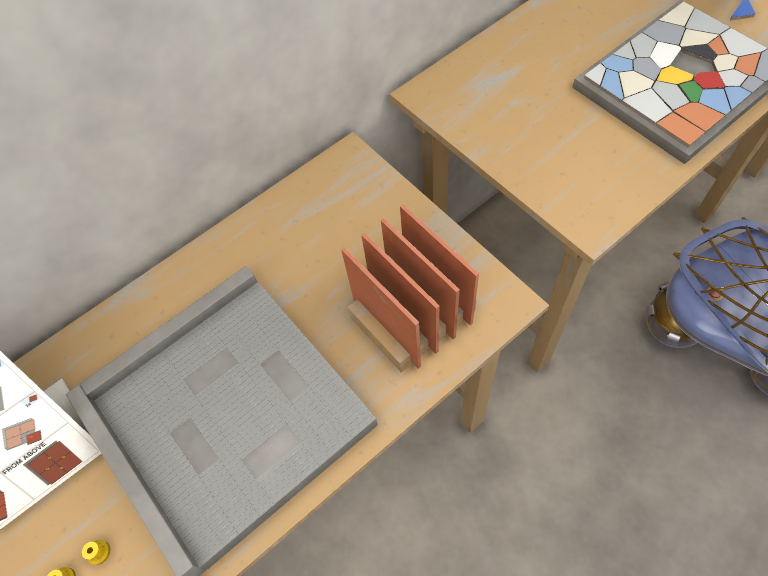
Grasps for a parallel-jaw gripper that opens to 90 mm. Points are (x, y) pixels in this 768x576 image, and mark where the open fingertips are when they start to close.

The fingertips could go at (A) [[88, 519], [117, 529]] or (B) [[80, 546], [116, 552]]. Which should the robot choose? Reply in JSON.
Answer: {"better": "B", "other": "misses"}

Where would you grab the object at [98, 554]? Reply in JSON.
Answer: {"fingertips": [[93, 568], [104, 537]]}

